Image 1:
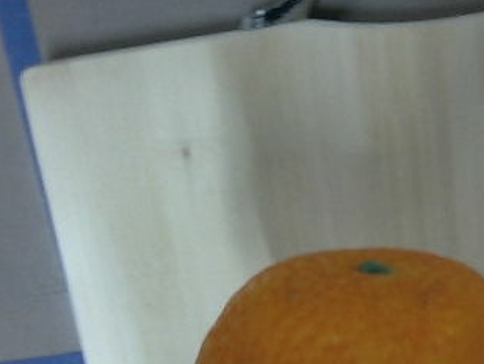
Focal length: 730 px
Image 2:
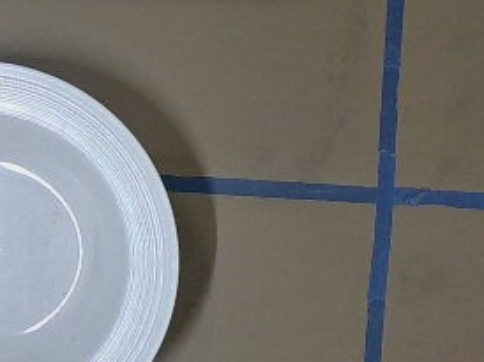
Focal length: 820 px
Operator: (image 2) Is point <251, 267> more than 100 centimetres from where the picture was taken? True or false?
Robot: false
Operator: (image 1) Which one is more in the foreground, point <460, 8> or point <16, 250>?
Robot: point <460, 8>
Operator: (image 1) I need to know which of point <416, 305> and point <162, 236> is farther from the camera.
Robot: point <162, 236>
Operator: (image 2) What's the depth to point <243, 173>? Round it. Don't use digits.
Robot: forty-nine centimetres
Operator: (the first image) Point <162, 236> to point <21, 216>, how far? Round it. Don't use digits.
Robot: five centimetres
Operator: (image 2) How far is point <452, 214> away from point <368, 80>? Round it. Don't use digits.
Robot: nine centimetres
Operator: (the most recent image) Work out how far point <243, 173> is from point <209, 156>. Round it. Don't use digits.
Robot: two centimetres
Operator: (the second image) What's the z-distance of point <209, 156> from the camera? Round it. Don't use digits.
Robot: forty-nine centimetres
